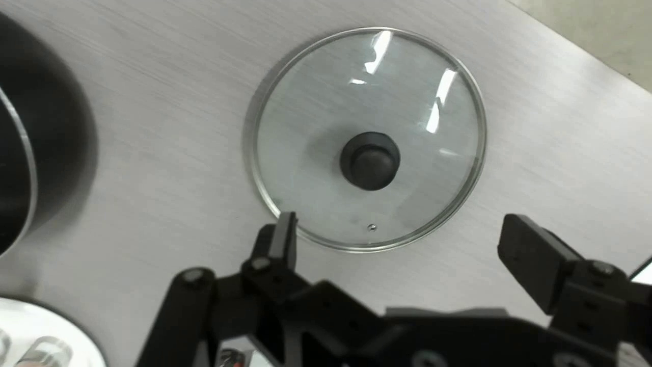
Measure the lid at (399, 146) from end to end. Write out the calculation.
Physical size ≈ 24.6 cm
Opposite edges: (259, 112), (481, 167)
Apparent size = √((481 − 259)² + (167 − 112)²) = 229 px
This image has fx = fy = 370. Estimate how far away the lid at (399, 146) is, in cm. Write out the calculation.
Distance from the camera = focal length × physical size / apparent size = 370 × 24.6 / 229 = 39.7 cm
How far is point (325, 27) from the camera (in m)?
0.355
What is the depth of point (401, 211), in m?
0.436
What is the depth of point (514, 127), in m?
0.394
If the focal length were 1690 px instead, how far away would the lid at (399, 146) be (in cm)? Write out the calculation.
Distance from the camera = focal length × physical size / apparent size = 1690 × 24.6 / 229 = 181.5 cm
